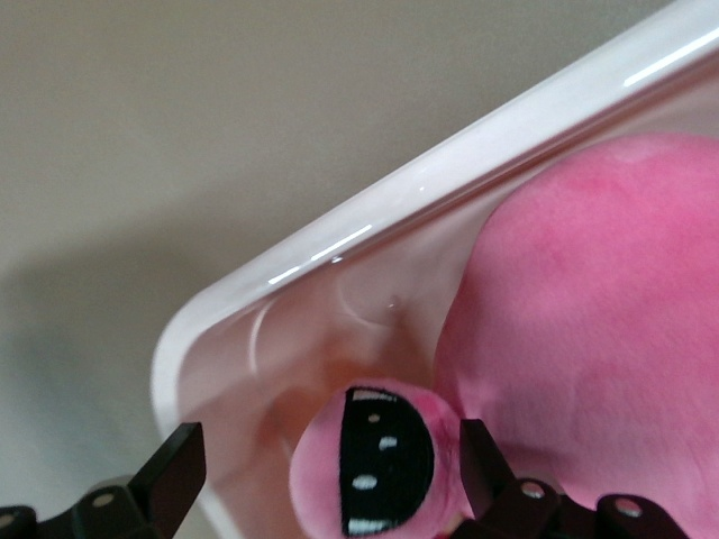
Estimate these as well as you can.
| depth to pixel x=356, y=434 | 155 millimetres |
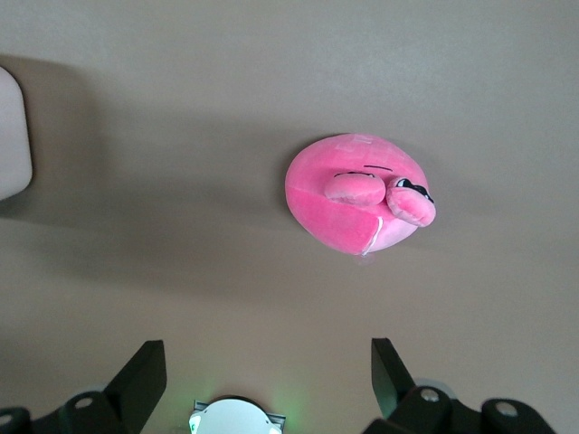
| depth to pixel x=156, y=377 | 141 millimetres |
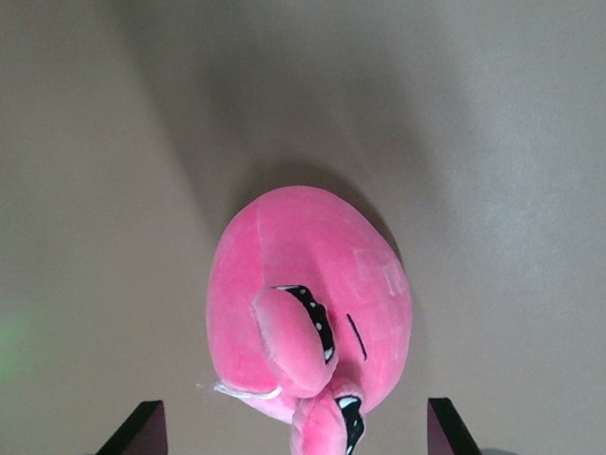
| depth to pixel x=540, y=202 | 338 millimetres |
